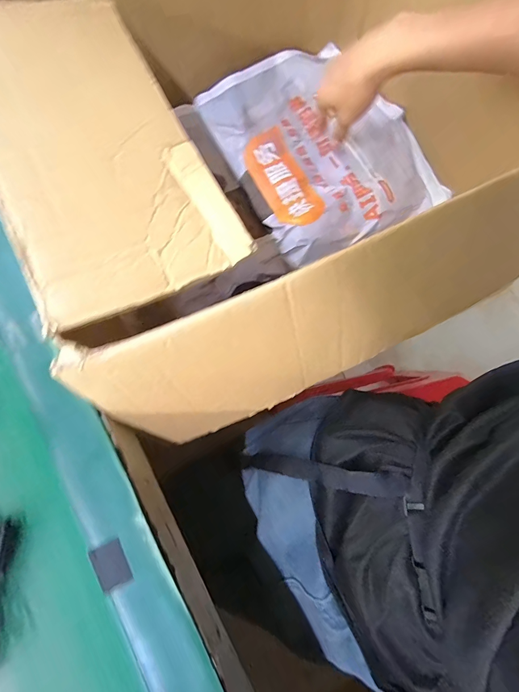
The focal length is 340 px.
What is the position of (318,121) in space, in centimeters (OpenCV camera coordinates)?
(8.8, -33.7, 50.9)

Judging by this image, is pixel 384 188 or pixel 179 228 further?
pixel 384 188

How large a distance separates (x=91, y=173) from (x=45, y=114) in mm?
78

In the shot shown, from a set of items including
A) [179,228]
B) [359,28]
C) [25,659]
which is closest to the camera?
[179,228]

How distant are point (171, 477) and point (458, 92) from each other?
0.607 m

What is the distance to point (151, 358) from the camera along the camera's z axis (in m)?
0.261

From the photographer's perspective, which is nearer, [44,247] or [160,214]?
[44,247]

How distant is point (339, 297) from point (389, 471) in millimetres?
204

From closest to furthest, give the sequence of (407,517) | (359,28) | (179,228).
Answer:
1. (179,228)
2. (407,517)
3. (359,28)

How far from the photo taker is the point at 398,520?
340 millimetres

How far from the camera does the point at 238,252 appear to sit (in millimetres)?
295

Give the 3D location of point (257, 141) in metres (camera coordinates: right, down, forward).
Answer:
(-0.003, -0.301, 0.497)

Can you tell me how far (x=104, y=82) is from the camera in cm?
33.9

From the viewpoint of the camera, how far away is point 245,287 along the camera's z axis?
0.492m

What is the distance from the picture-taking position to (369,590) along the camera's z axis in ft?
1.116

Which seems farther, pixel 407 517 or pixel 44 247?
pixel 407 517

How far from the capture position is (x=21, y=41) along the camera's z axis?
32.1 cm

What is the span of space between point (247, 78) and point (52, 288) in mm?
460

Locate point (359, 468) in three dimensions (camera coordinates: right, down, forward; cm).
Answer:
(11.0, 13.5, 37.5)

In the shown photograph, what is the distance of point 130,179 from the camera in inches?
12.09

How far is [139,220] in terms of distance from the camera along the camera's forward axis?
0.297 m

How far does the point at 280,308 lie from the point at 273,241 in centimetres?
25.3

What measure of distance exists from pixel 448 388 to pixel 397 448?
25.4 centimetres
